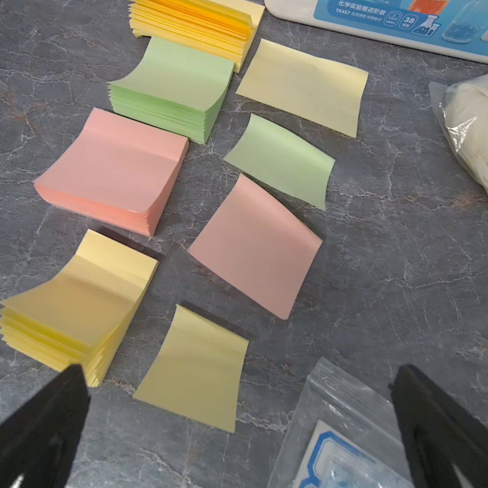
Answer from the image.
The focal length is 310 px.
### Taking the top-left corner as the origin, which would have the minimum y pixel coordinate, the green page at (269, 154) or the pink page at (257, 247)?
The green page

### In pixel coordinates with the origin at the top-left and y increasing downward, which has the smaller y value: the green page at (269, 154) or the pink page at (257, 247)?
The green page

